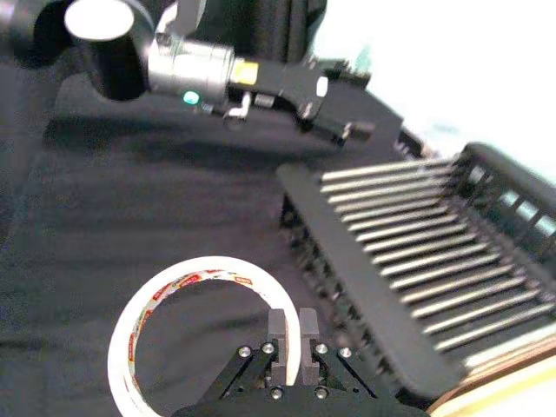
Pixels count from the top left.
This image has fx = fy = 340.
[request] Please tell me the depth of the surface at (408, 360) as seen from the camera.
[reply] about 18.0 centimeters
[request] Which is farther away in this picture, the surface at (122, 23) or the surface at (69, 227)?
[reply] the surface at (69, 227)
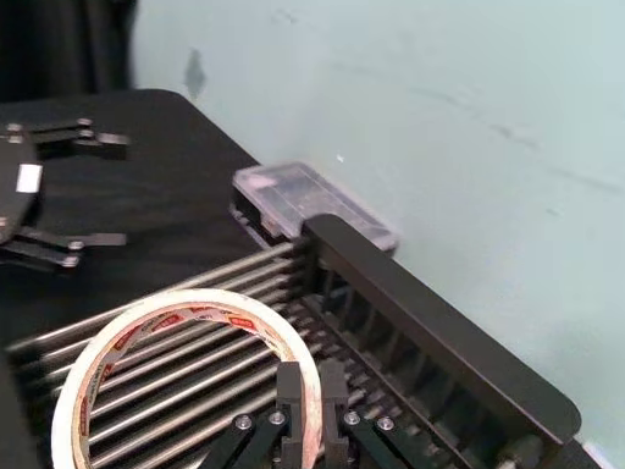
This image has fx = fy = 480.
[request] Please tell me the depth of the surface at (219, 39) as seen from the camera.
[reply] about 63.4 centimeters
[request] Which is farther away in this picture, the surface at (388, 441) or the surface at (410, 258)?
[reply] the surface at (410, 258)
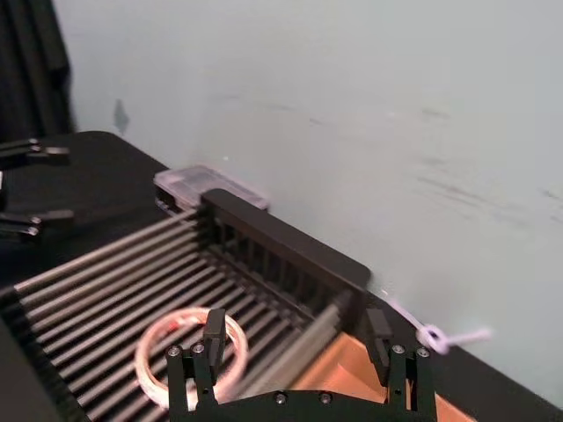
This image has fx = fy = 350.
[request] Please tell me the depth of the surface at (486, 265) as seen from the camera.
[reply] about 31.1 centimeters
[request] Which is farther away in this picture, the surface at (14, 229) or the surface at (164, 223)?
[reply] the surface at (164, 223)
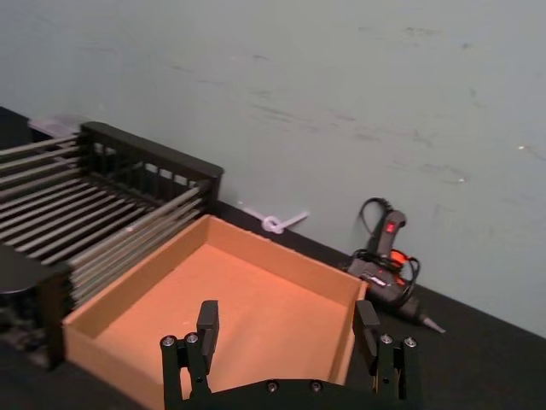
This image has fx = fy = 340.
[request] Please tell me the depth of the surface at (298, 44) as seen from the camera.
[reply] about 39.5 centimeters
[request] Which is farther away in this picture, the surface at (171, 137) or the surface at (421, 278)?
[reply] the surface at (171, 137)
